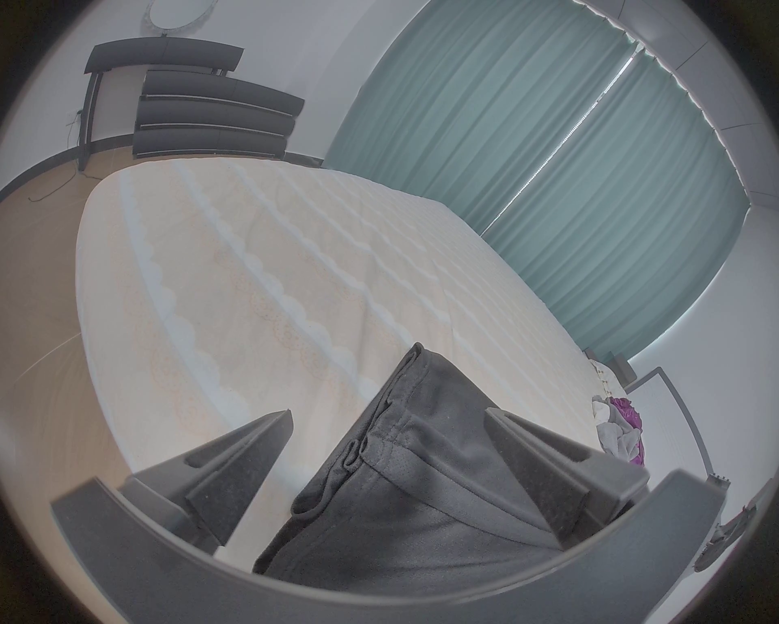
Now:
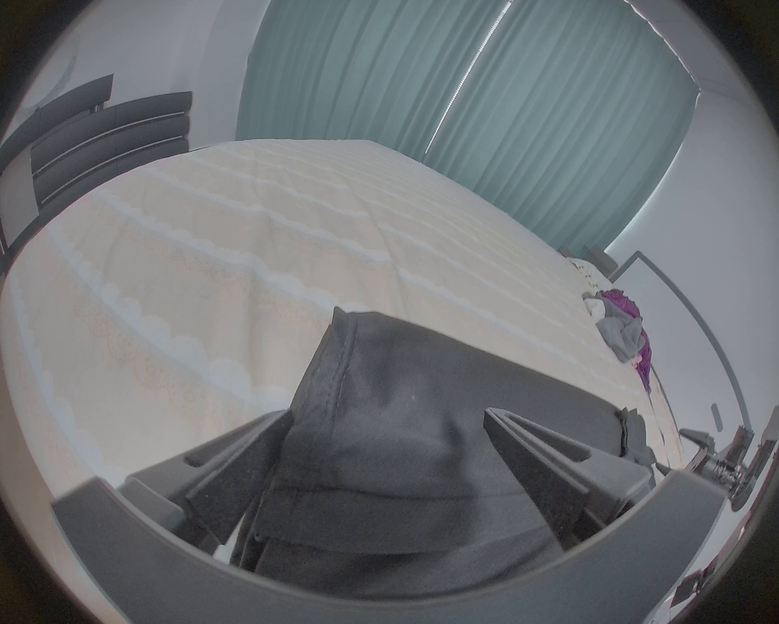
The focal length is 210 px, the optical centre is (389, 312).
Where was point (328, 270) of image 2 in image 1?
[410, 315]
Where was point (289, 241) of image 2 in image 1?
[387, 283]
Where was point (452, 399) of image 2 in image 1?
[471, 427]
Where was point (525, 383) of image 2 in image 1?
hidden
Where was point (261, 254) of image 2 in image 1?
[369, 287]
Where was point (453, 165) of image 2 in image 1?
[509, 246]
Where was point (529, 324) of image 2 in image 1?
[535, 403]
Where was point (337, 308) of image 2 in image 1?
[419, 344]
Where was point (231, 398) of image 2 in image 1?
[343, 375]
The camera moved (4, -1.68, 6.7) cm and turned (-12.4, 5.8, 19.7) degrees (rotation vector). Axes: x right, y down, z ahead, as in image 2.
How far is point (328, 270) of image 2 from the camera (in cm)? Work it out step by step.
Match in image 1: (410, 315)
Lens distortion: small
With the camera's turn undone = (410, 315) rotated by (12.4, -5.8, -19.7) degrees = (381, 266)
Parallax in x = 381 − 328 = 53 px
Pixels from centre = 381 − 389 = -8 px
Depth = (focal length × move right − pixels from centre × move ahead) ÷ parallax = (210 × 4 − (-8) × 6.7) ÷ 53 = (840 − (-53.6)) ÷ 53 = 893.6 ÷ 53 = 16.9 cm
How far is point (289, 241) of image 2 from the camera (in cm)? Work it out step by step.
Match in image 1: (387, 283)
Lens distortion: too large to triangulate
Depth ≈ 16.8 cm
